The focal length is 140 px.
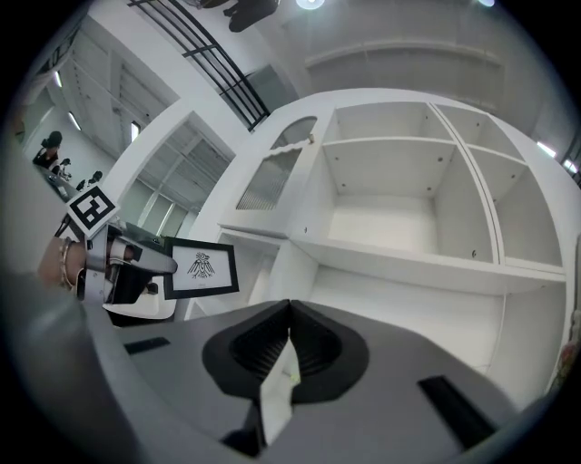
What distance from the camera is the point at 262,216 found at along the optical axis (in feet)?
1.09

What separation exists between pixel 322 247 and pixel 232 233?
0.27m

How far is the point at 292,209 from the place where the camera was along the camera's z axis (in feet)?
0.97

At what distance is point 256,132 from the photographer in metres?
1.68

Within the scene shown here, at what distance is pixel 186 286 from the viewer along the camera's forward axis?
19.9cm

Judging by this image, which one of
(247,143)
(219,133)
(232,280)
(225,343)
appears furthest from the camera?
(247,143)

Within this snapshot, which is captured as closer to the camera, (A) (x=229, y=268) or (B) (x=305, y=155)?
(A) (x=229, y=268)

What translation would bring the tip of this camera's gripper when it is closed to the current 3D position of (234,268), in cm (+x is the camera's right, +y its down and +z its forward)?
(-12.7, 3.2, 18.9)

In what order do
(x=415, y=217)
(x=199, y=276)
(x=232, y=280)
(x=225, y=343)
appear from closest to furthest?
(x=225, y=343) < (x=199, y=276) < (x=232, y=280) < (x=415, y=217)

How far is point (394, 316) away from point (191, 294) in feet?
1.63

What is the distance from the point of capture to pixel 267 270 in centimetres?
57.3

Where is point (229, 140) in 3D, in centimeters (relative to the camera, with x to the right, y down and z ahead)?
(-81.2, -118.1, 145.7)

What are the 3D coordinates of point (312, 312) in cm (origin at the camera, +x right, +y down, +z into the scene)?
(1.3, 5.4, 8.3)

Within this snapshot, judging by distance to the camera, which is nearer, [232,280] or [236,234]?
[232,280]

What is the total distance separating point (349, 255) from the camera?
24.3 cm

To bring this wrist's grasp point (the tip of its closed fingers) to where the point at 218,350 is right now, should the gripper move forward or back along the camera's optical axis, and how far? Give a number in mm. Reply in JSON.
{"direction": "back", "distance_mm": 64}

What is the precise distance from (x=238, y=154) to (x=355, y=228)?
172.2cm

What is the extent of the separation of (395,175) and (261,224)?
44.2 centimetres

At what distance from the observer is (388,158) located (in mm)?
323

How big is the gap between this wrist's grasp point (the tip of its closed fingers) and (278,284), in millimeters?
176

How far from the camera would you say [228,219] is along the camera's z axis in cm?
40.4

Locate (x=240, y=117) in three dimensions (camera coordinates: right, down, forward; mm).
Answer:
(-823, -1802, 1682)

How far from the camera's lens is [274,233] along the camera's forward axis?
11.56 inches

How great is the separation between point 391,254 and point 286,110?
241.1cm

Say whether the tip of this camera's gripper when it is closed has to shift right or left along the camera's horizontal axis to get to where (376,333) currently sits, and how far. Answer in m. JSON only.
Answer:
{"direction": "right", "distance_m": 0.050}

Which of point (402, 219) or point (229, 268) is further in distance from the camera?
point (402, 219)

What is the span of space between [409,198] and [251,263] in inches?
26.65
